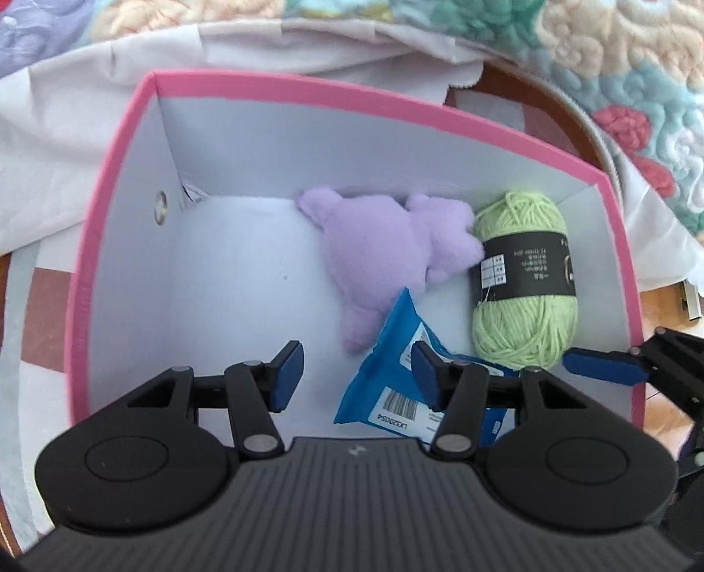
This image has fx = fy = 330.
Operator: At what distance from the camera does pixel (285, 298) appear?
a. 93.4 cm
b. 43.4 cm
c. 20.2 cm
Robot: c
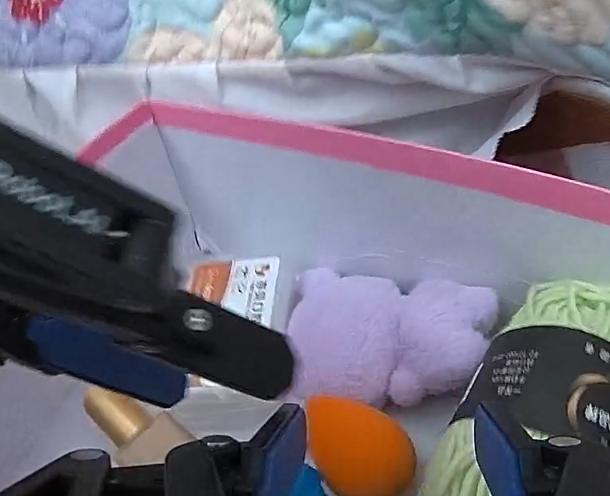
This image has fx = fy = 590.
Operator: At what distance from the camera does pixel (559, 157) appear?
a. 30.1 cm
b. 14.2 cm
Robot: a
